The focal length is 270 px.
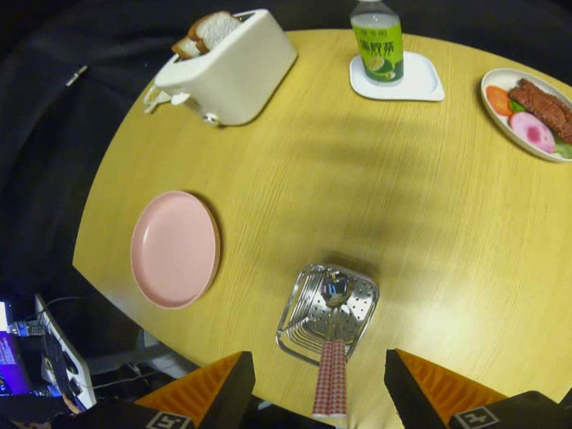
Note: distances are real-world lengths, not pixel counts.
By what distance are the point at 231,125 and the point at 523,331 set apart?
57.4 centimetres

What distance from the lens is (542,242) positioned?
0.732ft

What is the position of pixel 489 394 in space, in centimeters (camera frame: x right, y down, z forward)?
(8.2, 8.2, 6.1)

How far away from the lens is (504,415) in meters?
0.040

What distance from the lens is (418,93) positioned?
1.096ft

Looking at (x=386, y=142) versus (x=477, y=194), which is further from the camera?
(x=386, y=142)

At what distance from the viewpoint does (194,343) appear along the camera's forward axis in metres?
0.393

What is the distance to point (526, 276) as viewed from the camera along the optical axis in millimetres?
224

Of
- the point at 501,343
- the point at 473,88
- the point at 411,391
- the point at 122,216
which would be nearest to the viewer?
the point at 411,391

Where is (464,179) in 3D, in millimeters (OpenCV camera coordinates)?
(223, -61, 287)

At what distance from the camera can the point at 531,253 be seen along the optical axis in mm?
228

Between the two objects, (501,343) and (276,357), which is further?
(276,357)

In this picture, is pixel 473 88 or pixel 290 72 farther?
pixel 290 72

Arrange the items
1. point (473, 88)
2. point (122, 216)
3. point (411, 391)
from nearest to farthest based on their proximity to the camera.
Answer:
1. point (411, 391)
2. point (473, 88)
3. point (122, 216)

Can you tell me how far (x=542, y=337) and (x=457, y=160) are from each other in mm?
300

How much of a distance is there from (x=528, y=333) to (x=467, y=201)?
0.218 meters

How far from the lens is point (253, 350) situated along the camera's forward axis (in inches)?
13.61

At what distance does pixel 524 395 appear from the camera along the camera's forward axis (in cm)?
4.5

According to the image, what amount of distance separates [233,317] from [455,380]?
342 millimetres

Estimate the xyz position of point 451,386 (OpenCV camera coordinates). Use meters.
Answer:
(0.070, 0.083, 0.076)

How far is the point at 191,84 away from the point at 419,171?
33.4cm

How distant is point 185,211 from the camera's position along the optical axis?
441mm

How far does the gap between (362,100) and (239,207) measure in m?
0.270
